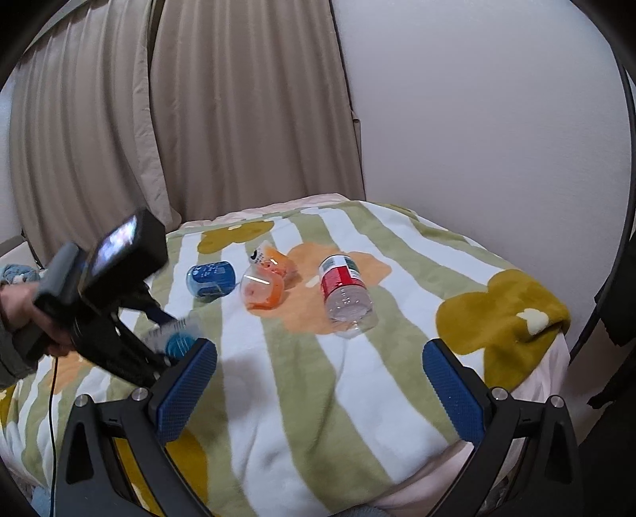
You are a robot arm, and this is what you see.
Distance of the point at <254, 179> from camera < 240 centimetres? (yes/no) yes
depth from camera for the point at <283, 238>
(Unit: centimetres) 56.3
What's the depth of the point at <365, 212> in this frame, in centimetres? 59.6
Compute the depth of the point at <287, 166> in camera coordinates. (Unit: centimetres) 108.8
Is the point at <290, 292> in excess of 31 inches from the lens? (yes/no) no
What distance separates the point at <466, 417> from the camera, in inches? 2.5
